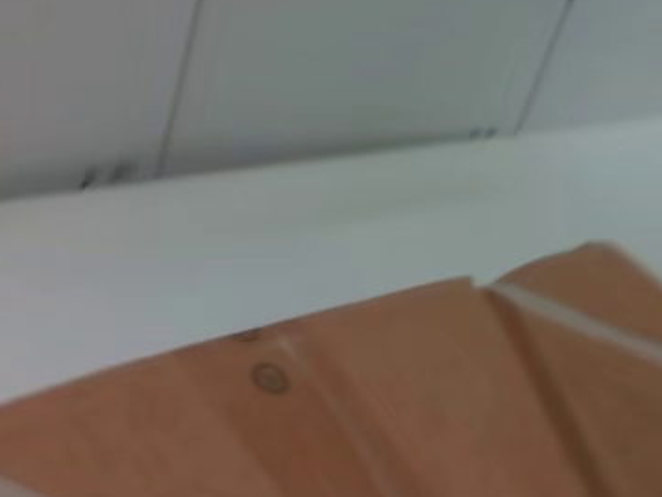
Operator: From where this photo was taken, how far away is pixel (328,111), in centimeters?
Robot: Looks like 92.0 cm.
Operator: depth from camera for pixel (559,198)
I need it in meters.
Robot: Its depth is about 0.981 m.
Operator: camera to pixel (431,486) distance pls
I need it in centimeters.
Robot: It's roughly 54.9 cm from the lens.
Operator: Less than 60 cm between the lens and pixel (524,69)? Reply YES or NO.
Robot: NO
